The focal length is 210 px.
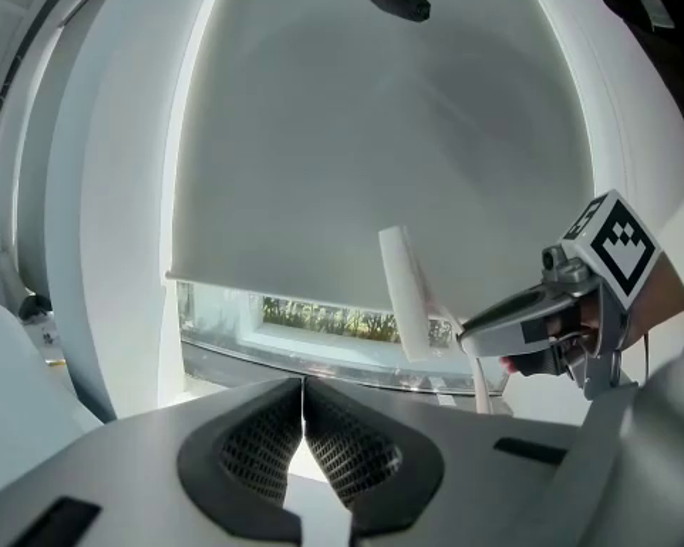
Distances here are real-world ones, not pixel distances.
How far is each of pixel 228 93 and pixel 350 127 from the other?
0.875 feet

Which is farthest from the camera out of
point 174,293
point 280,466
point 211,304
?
point 211,304

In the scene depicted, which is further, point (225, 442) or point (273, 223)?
point (273, 223)

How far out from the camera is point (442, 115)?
29.1 cm

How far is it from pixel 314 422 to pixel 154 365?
0.46 m

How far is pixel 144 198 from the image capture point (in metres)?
0.28

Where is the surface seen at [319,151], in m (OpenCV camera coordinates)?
(-0.030, -0.188, 0.302)

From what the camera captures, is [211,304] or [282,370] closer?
[282,370]

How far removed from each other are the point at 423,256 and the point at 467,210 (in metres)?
0.10

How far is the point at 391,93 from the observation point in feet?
0.96

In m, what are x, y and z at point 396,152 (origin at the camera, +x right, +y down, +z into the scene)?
(0.085, -0.180, 0.299)

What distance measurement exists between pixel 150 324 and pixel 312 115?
49.5 centimetres

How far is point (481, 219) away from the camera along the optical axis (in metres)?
0.30

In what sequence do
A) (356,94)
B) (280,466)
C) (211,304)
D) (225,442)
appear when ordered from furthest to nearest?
(211,304) → (356,94) → (280,466) → (225,442)

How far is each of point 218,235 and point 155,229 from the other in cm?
15.1

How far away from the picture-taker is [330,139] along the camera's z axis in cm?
30.0

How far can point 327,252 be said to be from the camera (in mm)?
302

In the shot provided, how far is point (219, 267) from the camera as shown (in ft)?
1.03

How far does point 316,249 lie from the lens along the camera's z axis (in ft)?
0.99

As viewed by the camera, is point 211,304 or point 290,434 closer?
point 290,434

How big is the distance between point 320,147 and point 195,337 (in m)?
0.71

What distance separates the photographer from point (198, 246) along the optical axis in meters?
0.32

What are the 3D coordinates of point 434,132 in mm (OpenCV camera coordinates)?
(150, -216, 295)
